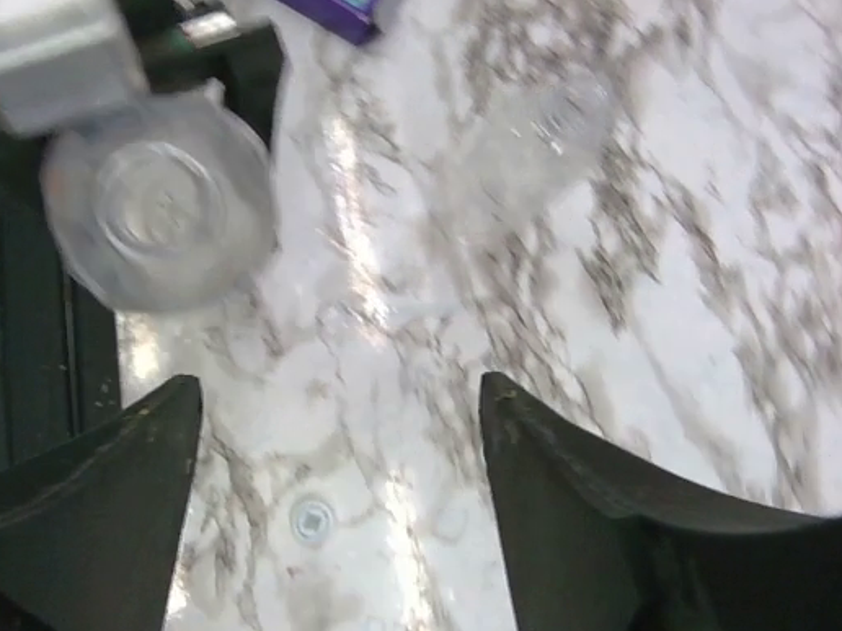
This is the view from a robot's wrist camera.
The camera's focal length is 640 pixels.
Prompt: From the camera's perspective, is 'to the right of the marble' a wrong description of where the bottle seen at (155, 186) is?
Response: yes

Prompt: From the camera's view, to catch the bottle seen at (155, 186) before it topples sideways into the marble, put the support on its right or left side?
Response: right

